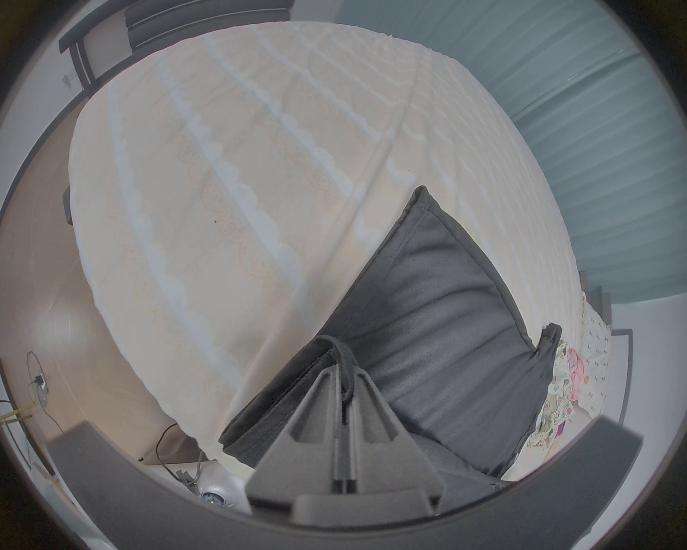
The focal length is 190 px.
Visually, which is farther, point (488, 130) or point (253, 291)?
point (488, 130)

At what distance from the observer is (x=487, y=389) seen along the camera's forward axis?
0.179 meters

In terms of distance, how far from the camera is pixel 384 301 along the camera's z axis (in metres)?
0.144

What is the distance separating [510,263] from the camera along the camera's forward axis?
9.30 inches

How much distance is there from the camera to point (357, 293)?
13.7 centimetres

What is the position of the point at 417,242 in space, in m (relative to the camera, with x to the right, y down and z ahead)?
(0.067, -0.029, 0.161)

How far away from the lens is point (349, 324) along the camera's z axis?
13.2cm

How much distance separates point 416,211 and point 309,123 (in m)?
0.137

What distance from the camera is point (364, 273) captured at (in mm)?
142

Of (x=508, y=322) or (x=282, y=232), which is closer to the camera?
(x=282, y=232)

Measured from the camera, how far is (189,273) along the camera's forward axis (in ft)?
0.340

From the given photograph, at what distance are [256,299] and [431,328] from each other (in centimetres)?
14.8

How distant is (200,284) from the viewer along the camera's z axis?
0.347 feet

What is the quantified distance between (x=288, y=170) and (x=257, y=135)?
0.164ft

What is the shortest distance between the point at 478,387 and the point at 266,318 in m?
0.249

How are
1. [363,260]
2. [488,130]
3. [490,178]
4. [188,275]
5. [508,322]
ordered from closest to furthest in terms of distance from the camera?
1. [188,275]
2. [363,260]
3. [508,322]
4. [490,178]
5. [488,130]

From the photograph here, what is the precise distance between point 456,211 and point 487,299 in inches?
4.53

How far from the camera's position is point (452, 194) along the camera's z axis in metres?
0.203

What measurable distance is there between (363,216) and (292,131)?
10.6cm

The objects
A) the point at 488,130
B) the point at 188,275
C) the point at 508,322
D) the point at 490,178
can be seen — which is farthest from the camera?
the point at 488,130

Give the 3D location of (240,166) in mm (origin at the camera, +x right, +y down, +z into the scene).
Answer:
(-82, -87, 124)

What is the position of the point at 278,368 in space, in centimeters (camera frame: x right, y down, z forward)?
(-4.4, 6.4, 11.5)

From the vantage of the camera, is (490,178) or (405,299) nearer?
(405,299)
